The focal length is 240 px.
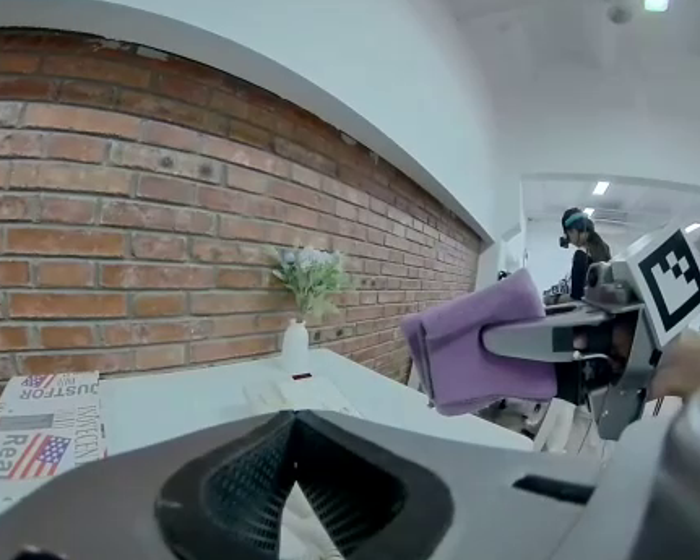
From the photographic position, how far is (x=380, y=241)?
3.245ft

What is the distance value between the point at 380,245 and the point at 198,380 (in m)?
0.80

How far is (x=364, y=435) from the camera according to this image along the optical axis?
83mm

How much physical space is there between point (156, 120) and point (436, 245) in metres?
1.42

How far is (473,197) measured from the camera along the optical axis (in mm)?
1533

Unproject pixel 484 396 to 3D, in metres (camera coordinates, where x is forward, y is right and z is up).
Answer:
(0.211, 0.129, -0.105)

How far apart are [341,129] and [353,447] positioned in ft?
2.62

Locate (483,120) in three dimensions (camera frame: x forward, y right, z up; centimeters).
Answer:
(172.9, 109.5, 123.3)

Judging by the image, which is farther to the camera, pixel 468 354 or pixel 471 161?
pixel 471 161

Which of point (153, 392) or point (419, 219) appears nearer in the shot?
point (153, 392)

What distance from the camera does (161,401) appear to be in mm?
318

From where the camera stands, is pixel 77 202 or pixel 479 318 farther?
pixel 77 202

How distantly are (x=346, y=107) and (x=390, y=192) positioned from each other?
0.47 meters

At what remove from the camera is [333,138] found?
73.1 cm

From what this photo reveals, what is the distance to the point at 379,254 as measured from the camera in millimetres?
990

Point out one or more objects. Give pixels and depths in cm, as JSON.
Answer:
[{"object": "tabletop", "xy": [434, 419], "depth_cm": 45.3}]

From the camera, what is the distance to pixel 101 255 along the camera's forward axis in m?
0.30

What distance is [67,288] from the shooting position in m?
0.25
